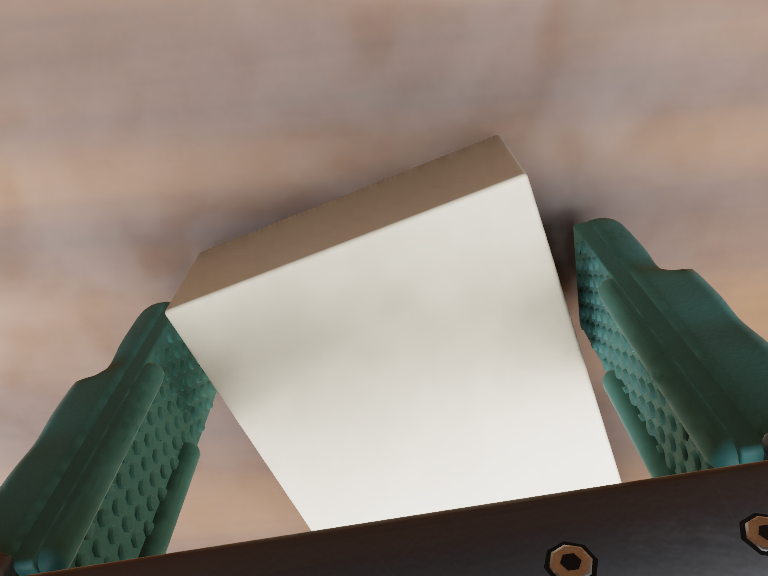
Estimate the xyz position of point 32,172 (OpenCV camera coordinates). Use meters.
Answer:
(-0.083, -0.027, 0.147)

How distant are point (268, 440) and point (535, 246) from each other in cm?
7.7

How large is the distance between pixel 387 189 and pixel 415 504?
8.1 centimetres

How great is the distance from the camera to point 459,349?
136mm

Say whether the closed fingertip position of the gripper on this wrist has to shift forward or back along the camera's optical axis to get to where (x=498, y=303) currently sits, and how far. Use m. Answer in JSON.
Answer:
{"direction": "back", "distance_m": 0.023}

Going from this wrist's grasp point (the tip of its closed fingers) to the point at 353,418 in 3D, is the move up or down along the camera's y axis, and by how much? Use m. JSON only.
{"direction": "down", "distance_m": 0.025}

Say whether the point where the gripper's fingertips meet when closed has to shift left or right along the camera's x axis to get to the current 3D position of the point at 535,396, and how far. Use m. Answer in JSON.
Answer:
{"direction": "right", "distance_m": 0.035}

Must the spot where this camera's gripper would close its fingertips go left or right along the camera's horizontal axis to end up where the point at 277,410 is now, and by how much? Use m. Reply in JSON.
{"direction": "left", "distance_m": 0.025}

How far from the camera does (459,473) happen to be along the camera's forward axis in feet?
0.505

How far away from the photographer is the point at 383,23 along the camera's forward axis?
0.433 ft

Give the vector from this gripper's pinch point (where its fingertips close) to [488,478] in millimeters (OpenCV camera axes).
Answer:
(26, 42, 1)

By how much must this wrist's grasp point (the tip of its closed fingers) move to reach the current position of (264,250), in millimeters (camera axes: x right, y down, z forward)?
(-27, -14, -15)

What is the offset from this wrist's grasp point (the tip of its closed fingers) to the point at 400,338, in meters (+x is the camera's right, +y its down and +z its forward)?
(0.004, 0.005, -0.019)

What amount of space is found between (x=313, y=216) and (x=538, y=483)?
0.286 ft

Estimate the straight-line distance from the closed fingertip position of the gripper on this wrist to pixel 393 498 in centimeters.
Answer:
4.8

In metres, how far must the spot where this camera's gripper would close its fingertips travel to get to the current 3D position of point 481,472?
0.047

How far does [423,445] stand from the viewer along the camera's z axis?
14.9 centimetres

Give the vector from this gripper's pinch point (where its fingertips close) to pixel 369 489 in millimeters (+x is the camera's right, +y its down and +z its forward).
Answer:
(-4, 45, 3)

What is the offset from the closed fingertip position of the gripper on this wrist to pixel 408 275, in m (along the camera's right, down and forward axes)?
(0.005, -0.008, -0.026)

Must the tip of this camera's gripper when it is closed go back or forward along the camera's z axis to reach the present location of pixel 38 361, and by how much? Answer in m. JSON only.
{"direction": "forward", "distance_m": 0.019}
